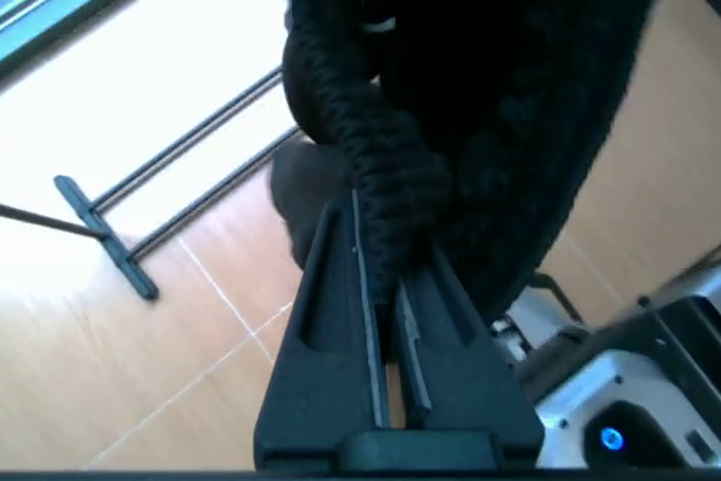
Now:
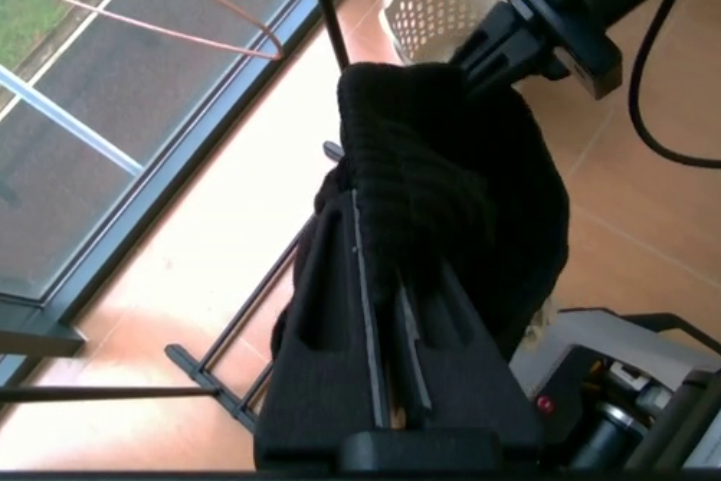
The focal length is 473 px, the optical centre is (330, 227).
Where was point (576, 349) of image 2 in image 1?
hidden
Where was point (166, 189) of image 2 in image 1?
[91, 0]
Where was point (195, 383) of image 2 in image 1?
[81, 222]
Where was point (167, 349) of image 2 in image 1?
[57, 179]
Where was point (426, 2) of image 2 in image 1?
out of view
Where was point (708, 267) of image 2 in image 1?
[588, 245]
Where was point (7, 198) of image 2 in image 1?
out of view
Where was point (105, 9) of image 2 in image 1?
out of view
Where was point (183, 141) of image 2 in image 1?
out of view
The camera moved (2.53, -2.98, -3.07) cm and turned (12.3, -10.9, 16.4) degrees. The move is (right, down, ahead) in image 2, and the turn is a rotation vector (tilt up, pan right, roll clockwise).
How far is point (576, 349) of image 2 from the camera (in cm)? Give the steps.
Same point in image 1: hidden, so can't triangulate
Estimated depth ≈ 92.8 cm
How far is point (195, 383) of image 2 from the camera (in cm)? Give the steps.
Same point in image 1: (81, 222)
Lens distortion: small
Corrected for the turn = (81, 222) rotated by (-12.3, 10.9, -16.4) degrees = (202, 376)
Parallax in x = 202 − 195 = 7 px, too small to triangulate
Estimated depth ≈ 130.2 cm
